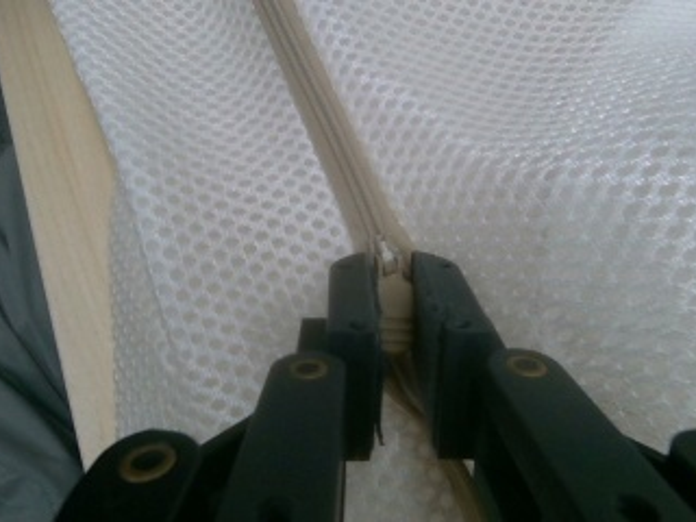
What distance separates the zipper near (322, 120) from the camera? (in meters) Round it.
~0.12 metres

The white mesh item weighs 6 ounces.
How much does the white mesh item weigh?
The white mesh item weighs 6 ounces.

how far is the spot at pixel (640, 425) from the spot at pixel (181, 59) in real life
(in meters) Round it.
~0.16 metres

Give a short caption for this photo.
Robot gripper at a zipper on white mesh

Q: distance between the spot at pixel (94, 92) and the zipper near (322, 120)? (in meters) Round it.
~0.08 metres

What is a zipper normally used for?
Fastening and unfastening fabric openings

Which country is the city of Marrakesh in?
Morocco

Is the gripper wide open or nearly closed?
Nearly closed

